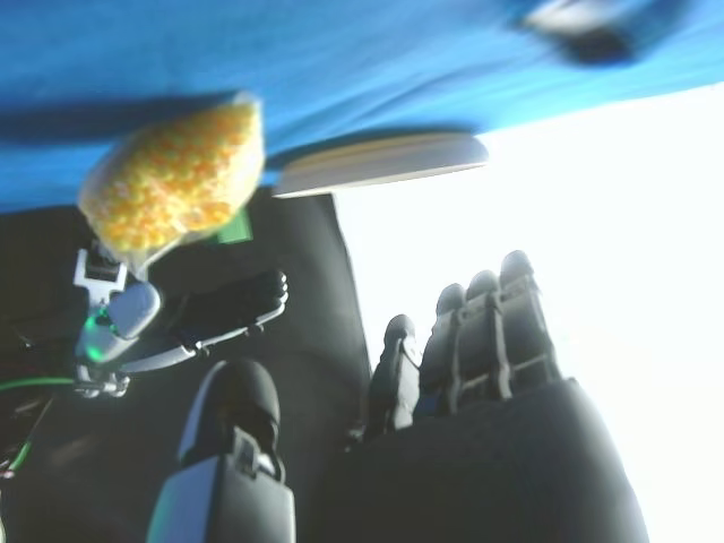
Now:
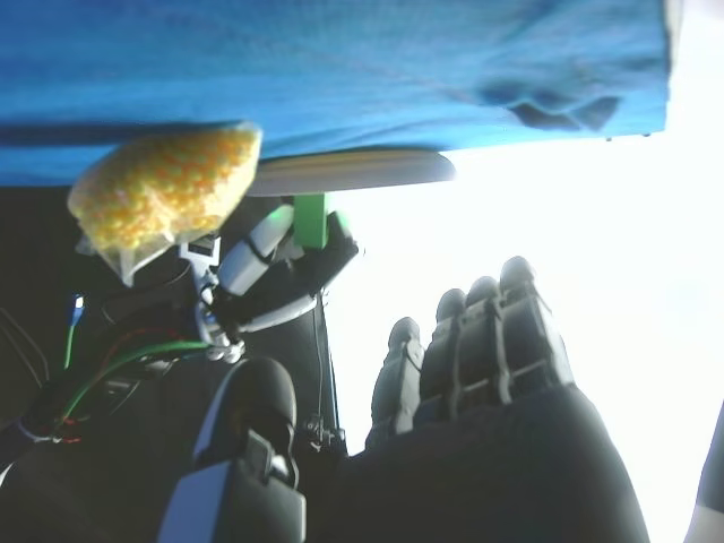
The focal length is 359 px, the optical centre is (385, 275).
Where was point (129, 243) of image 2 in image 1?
[138, 238]
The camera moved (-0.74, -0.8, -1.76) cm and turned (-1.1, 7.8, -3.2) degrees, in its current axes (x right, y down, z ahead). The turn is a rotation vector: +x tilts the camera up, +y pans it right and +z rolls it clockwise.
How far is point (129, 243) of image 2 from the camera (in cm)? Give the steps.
Same point in image 1: (138, 238)
Lens distortion: too large to triangulate
Depth ≈ 12.0 cm
